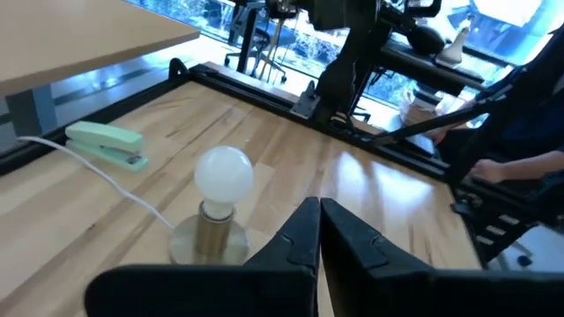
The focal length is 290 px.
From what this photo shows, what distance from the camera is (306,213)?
90 millimetres

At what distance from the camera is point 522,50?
3.069 metres

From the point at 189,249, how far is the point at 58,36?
22.26 inches

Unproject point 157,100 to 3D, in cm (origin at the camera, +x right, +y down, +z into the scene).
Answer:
(-28.3, -13.6, 63.4)

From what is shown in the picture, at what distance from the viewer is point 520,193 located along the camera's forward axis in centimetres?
76.6

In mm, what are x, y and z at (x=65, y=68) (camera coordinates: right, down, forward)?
(-393, -168, 507)

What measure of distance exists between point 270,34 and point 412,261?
10.725 feet

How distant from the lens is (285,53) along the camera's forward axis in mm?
3372

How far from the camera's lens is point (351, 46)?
0.632 m

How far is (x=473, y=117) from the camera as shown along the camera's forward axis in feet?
2.110

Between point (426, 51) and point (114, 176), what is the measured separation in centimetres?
107.4

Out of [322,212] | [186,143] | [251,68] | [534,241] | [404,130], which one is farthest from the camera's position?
[251,68]

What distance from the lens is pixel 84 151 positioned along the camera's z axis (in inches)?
17.18

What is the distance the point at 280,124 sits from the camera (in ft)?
2.338

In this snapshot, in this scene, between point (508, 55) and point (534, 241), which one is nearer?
point (534, 241)

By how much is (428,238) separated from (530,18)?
3.722m

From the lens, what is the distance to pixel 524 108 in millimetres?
594

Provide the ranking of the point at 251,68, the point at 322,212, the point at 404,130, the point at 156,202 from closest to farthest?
the point at 322,212 < the point at 156,202 < the point at 404,130 < the point at 251,68

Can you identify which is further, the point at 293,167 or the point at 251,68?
the point at 251,68

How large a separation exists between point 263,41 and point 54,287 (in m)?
3.045

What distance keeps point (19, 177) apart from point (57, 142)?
2.93 inches

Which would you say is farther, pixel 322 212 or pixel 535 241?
pixel 535 241

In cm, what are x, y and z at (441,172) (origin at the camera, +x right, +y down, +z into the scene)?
(39.6, 2.6, 71.3)
